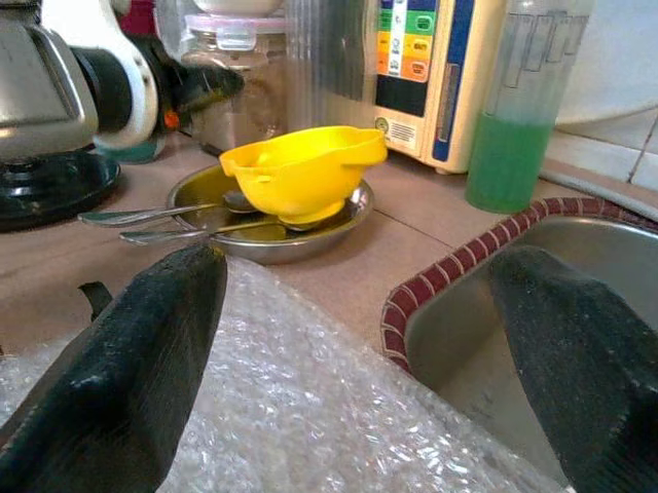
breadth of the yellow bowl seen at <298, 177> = 4 in
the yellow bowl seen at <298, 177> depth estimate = 11 in
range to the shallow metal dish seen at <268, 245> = 11 in
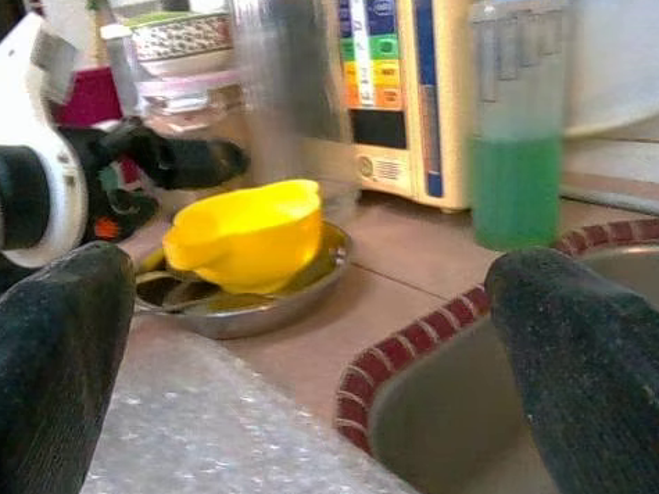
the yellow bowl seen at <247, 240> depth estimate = 14 in
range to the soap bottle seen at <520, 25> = 13 in
